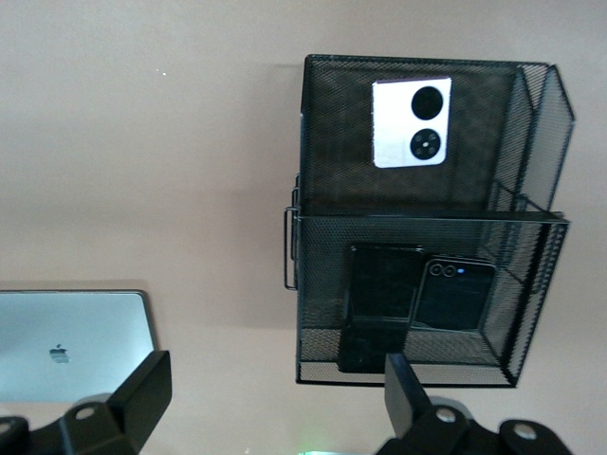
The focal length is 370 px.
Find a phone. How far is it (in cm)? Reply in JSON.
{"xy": [456, 286], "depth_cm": 36.8}
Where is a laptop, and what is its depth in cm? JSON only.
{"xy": [72, 345], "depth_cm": 57.1}
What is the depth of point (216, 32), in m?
0.410
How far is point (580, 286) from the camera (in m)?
0.528
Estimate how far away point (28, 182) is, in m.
0.478
